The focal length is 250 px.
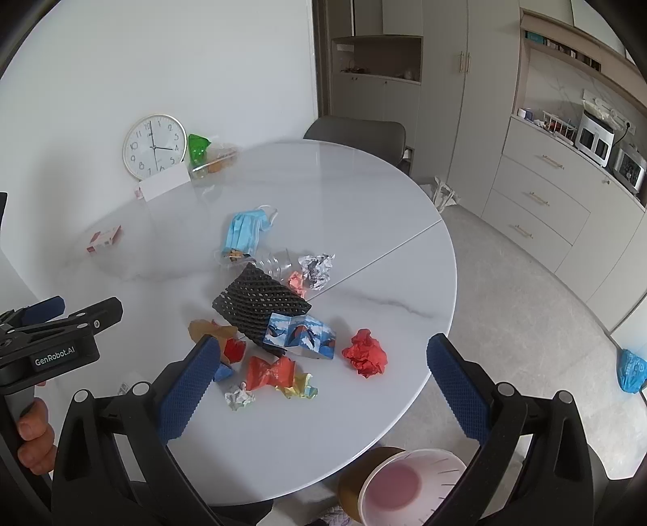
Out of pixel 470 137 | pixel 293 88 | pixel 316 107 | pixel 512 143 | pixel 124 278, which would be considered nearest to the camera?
pixel 124 278

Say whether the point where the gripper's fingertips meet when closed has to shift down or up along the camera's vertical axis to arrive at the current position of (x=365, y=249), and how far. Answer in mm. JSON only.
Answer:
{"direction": "up", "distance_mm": 70}

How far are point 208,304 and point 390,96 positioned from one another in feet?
7.403

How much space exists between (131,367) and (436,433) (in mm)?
1078

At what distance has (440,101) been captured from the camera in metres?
1.451

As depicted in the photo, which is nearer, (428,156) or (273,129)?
(273,129)

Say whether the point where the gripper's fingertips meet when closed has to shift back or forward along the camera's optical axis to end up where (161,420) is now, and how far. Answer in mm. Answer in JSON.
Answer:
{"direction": "back", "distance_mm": 74}

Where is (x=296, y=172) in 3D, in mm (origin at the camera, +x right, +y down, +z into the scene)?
(-87, -301, 754)

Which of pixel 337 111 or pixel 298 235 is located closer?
pixel 298 235

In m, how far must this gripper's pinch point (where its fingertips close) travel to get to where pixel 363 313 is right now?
0.273

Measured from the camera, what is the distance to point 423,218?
1.850 feet

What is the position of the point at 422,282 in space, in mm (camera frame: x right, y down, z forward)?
(180, 29, 430)

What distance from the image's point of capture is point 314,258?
40.8 centimetres

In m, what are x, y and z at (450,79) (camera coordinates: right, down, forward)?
(0.926, -1.365, 1.262)

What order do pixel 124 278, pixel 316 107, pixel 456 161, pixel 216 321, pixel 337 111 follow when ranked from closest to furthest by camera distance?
pixel 216 321 < pixel 124 278 < pixel 316 107 < pixel 456 161 < pixel 337 111

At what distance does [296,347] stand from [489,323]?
1273mm

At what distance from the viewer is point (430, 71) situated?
134.4cm

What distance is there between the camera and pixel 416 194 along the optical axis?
64.3 centimetres

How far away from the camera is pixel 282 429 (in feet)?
0.891

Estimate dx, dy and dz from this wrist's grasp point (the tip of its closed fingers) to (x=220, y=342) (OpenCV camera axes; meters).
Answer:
(-0.138, 0.065, 0.171)

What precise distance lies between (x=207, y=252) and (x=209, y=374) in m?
0.470

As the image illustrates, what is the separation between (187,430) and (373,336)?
0.317 m

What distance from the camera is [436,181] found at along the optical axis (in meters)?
1.858

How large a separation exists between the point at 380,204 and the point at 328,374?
44.3 centimetres

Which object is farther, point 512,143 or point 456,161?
point 456,161

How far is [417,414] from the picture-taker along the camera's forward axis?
0.869m

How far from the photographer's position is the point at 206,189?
722 mm
